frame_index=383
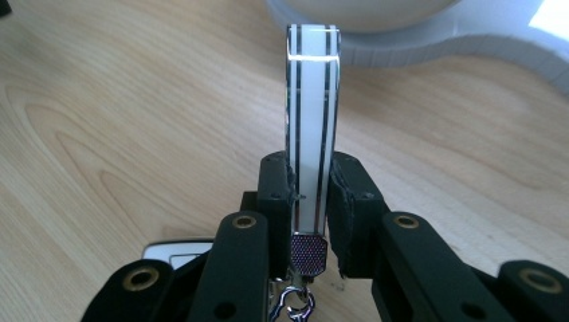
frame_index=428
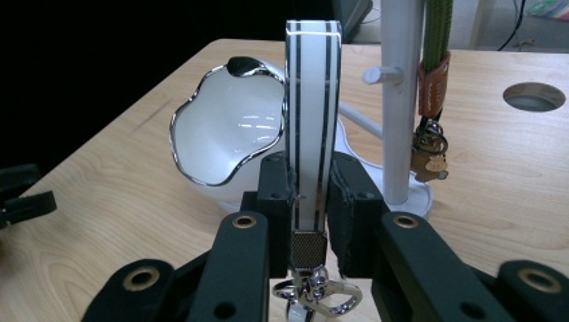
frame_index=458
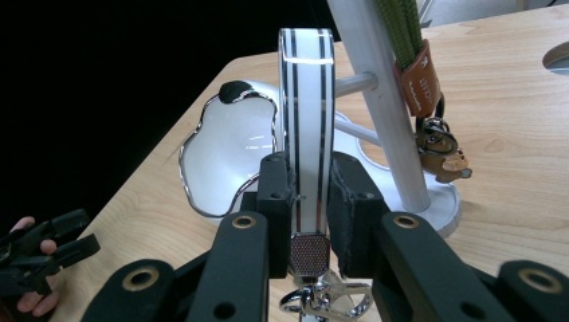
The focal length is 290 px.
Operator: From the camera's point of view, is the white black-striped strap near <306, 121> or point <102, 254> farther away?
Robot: Point <102, 254>.
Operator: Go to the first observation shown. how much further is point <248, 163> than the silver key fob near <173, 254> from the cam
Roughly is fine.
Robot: 1 inch.
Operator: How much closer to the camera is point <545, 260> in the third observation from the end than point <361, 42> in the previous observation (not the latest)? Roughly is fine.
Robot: 60 inches.
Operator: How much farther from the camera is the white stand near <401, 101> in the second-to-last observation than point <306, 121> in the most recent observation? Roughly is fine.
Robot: 3 inches.
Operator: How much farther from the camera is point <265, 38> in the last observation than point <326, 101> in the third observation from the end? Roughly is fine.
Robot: 51 inches.
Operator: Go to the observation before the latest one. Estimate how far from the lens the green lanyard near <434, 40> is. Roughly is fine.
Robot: 5 inches.
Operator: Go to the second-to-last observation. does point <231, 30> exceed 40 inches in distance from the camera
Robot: Yep.
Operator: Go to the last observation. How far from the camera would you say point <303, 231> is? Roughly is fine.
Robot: 4 inches.
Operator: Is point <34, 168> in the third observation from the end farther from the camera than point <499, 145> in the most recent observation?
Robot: Nope.
